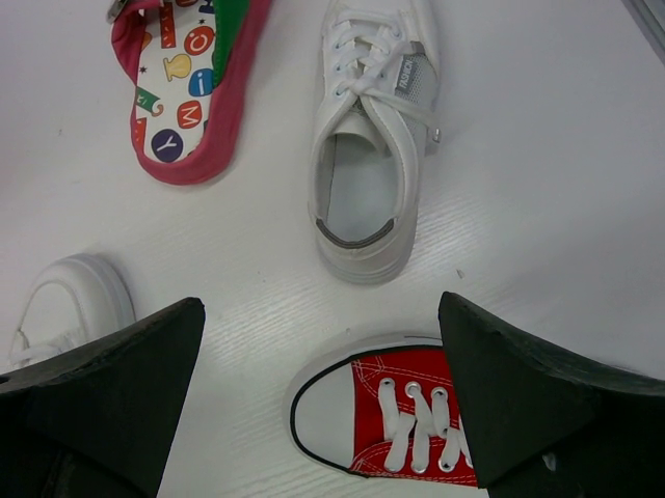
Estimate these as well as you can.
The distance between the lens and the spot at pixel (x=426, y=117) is 10 inches.
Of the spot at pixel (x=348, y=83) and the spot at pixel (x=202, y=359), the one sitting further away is the spot at pixel (x=202, y=359).
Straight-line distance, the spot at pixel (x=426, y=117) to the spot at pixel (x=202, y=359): 10 inches.
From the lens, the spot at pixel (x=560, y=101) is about 12 inches away.
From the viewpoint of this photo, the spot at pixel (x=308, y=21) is 13 inches away.
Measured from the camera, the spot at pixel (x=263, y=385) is 12 inches away.
